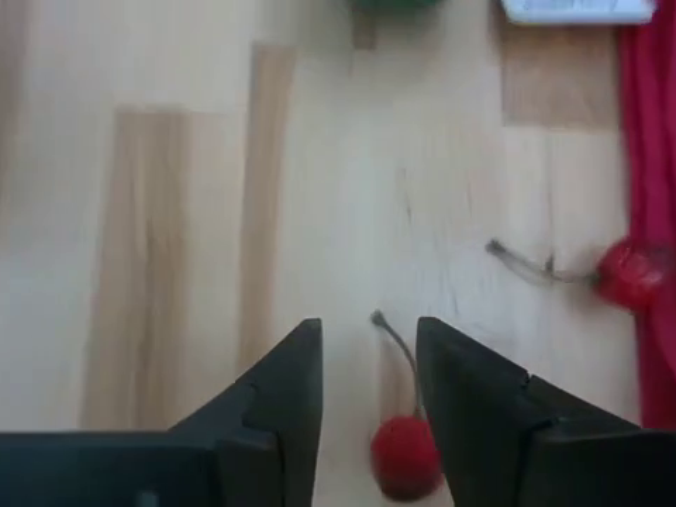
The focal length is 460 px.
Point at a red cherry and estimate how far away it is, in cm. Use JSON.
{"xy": [633, 266], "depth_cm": 13.2}
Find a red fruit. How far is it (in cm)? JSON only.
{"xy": [404, 452], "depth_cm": 12.1}
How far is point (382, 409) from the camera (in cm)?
13.4
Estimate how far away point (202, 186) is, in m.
0.145
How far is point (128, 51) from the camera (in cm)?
15.3
